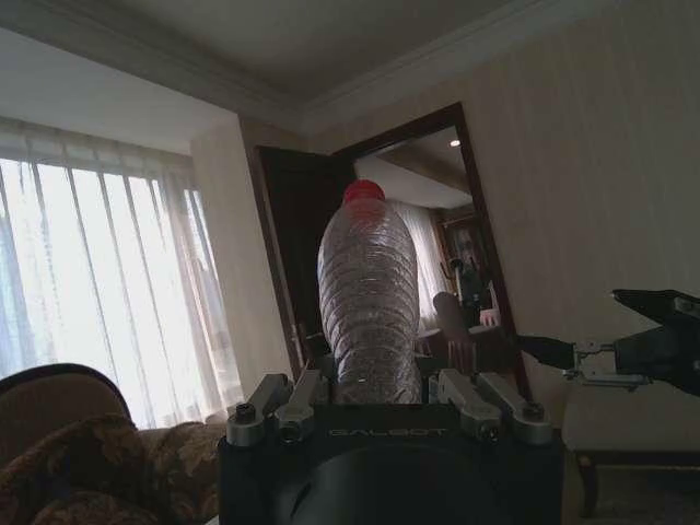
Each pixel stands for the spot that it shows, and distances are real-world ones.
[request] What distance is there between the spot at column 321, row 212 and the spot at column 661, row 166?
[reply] 176 cm
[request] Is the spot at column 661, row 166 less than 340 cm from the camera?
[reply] Yes
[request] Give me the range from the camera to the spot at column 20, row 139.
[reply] 226 cm
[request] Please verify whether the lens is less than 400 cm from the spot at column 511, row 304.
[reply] Yes
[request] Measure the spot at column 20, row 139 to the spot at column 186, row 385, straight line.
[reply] 168 cm
